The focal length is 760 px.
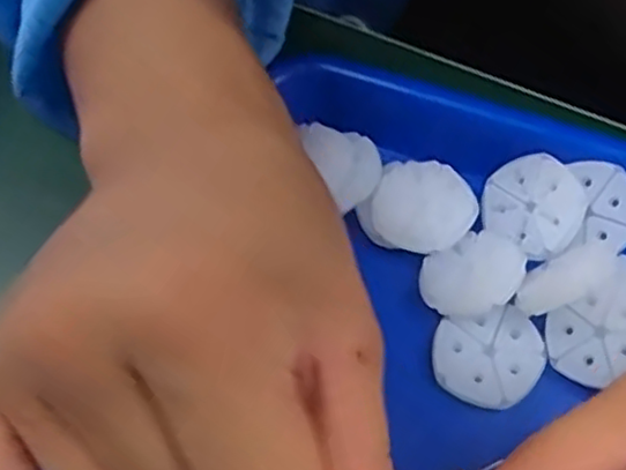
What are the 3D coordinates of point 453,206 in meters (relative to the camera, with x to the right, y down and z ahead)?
(0.053, -0.011, 0.282)

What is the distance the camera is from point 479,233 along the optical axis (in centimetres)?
27.8

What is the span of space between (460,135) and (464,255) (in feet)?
0.215

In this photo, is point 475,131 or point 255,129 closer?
point 255,129

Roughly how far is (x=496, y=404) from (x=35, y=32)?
0.194m

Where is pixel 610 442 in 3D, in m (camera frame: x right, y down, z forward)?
(0.068, 0.047, 0.163)

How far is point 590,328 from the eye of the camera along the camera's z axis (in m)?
0.252

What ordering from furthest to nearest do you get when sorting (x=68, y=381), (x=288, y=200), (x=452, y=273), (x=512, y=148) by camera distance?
(x=512, y=148)
(x=452, y=273)
(x=288, y=200)
(x=68, y=381)

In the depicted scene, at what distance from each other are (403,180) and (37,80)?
130 mm

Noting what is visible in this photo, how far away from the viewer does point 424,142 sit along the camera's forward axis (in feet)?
1.051

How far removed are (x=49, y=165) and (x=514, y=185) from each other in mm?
190

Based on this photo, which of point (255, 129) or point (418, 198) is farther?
point (418, 198)

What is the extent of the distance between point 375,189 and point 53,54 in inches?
4.61

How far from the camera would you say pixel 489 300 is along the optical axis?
256mm

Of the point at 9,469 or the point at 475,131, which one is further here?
the point at 475,131

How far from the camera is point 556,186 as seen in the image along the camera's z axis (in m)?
0.275

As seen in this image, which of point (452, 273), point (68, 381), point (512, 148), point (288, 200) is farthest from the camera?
point (512, 148)

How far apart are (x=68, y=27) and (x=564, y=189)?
0.175 m

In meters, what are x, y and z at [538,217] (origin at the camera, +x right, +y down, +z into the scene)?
(0.084, -0.007, 0.275)

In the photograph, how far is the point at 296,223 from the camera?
0.192 m

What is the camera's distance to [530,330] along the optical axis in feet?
0.847

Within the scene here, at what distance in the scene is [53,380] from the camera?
163 millimetres

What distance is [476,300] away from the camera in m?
0.257
